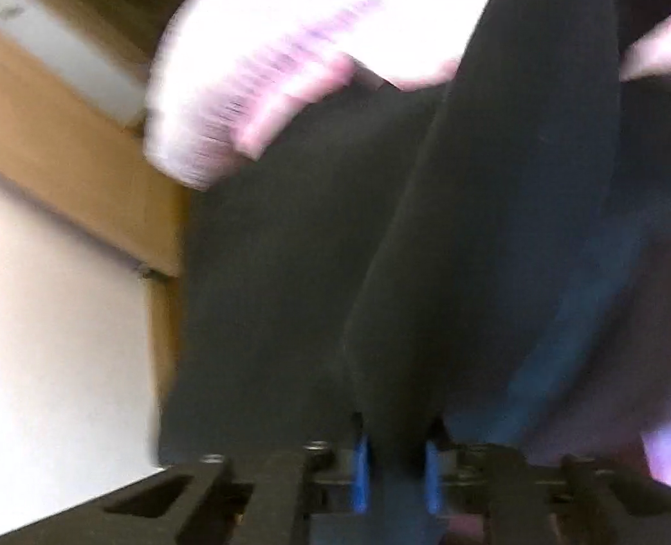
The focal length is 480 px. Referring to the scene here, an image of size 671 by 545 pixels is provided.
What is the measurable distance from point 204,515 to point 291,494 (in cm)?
1.7

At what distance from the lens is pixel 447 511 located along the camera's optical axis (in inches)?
3.73

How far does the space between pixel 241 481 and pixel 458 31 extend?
0.503 metres

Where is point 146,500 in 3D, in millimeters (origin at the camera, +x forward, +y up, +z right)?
(82, -43, -39)

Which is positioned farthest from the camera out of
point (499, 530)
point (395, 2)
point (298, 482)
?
point (395, 2)

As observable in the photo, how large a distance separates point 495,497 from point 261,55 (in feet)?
2.071

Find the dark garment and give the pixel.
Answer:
(288,258)

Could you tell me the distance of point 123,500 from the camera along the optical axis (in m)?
0.078

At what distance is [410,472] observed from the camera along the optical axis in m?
0.128

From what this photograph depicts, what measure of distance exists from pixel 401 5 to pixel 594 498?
0.643 meters

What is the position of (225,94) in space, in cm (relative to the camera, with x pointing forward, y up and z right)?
(61.3, 24.2, -15.4)

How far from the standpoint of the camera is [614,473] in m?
0.077

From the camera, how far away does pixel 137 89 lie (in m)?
2.153

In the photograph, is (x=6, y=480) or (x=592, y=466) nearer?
(x=592, y=466)

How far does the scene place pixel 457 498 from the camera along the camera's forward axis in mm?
92

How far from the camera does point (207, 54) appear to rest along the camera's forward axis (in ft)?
1.974

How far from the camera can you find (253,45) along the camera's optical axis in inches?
23.06

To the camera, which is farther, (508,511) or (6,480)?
(6,480)
